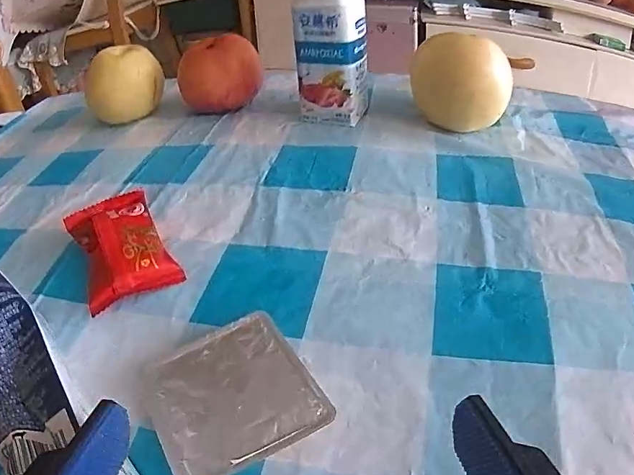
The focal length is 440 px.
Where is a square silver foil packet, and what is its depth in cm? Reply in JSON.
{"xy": [238, 399], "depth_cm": 16.4}
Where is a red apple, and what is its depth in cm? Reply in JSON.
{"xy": [220, 72], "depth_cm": 34.0}
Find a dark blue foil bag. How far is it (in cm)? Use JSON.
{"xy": [17, 378], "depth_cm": 12.8}
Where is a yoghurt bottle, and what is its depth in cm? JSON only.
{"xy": [331, 37], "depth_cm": 28.2}
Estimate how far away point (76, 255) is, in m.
0.253
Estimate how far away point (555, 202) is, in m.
0.242
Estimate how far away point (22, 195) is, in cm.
32.3
